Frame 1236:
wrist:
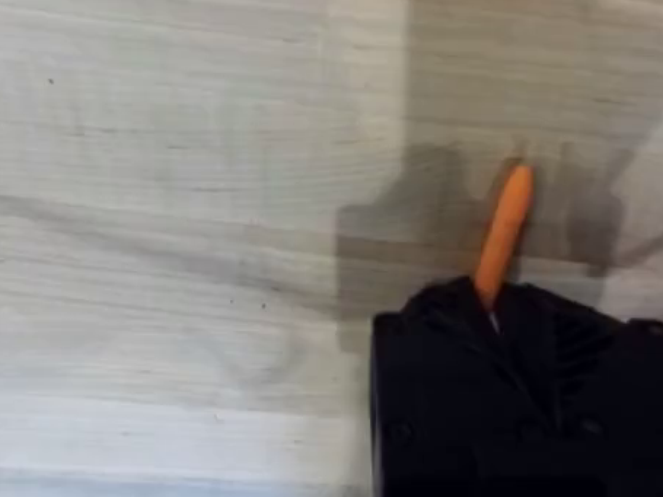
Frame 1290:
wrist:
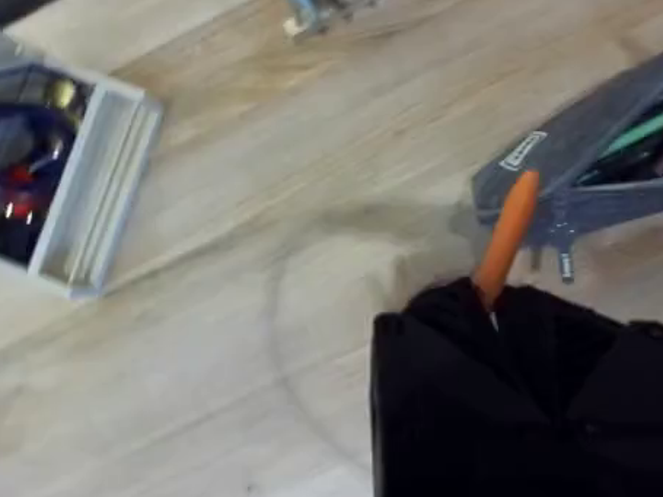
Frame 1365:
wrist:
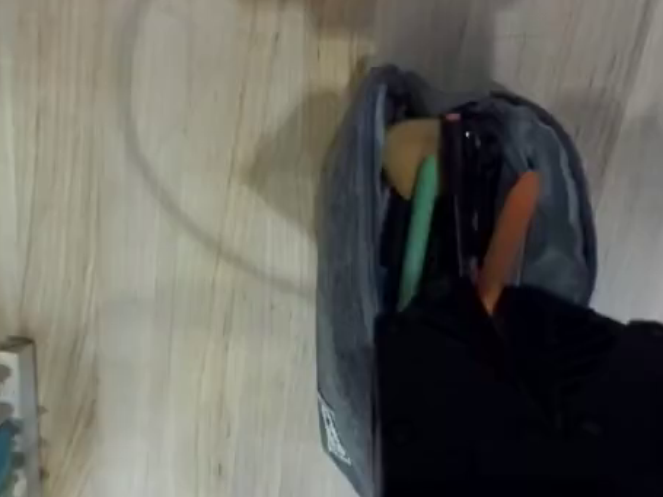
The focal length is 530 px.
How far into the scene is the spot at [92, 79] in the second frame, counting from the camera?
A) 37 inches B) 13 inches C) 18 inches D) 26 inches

C

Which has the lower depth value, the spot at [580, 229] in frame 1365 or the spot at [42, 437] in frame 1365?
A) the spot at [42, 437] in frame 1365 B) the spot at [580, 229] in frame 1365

B

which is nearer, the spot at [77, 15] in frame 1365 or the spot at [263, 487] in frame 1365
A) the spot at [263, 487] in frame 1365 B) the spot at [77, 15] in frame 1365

B

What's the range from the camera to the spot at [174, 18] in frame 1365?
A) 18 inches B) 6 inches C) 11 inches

C

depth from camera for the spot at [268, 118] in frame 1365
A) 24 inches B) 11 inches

B

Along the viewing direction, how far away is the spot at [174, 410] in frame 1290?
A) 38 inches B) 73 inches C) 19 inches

C

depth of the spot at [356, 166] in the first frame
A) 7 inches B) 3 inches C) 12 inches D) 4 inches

A

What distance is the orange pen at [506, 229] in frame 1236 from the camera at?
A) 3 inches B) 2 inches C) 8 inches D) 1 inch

C

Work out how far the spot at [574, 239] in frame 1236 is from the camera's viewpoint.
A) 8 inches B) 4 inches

A

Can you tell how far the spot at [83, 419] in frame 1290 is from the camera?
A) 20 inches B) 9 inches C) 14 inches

A

